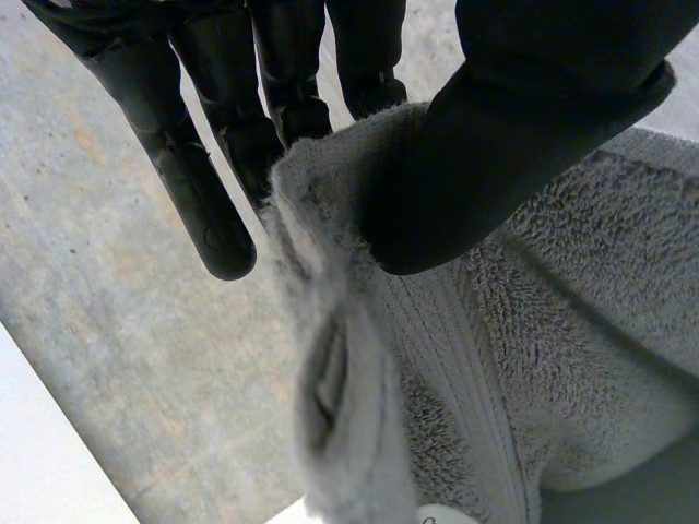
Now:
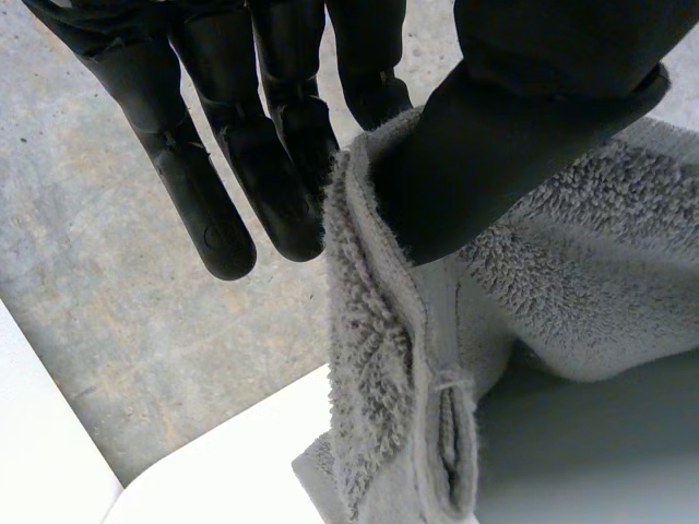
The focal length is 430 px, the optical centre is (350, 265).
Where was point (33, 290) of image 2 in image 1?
[89, 395]
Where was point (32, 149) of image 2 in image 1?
[81, 258]
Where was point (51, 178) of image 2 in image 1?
[100, 284]
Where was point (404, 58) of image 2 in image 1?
hidden
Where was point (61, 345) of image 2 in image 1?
[118, 447]
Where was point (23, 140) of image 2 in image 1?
[72, 251]
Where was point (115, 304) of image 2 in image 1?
[166, 401]
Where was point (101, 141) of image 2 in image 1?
[143, 244]
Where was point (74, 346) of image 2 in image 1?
[130, 447]
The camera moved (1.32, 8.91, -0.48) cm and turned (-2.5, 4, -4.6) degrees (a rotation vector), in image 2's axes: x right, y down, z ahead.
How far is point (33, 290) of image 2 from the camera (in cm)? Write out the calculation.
In image 1: (89, 395)
Lens distortion: small
Corrected for the turn = (89, 395) rotated by (2.5, -4, 4.6) degrees = (40, 357)
Disparity in y = 357 − 290 = 67 px
Pixels from centre = 357 − 265 = 92 px
Depth = (focal length × move down − pixels from centre × move ahead) / disparity = (430 × 8.91 − 92 × (-0.48)) / 67 = (3831.3 − (-44.16)) / 67 = 3875.46 / 67 = 57.8 cm
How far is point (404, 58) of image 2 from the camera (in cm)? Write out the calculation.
In image 1: hidden, so can't triangulate
Depth by eye ≈ 65.3 cm
